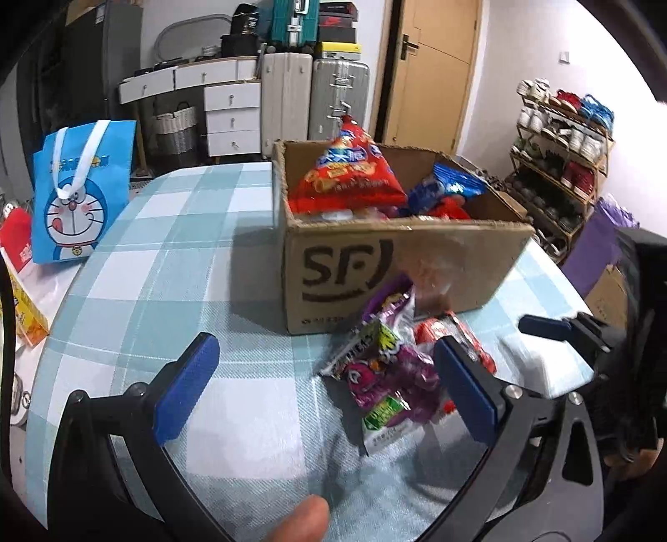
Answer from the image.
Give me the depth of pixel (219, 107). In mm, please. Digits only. 1640
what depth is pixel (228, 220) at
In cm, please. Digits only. 38.1
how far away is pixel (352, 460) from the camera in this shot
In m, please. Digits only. 0.154
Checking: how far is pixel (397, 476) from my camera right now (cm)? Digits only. 14.2
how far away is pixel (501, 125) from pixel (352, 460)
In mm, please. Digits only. 3047
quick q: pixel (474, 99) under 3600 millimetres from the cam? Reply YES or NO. YES
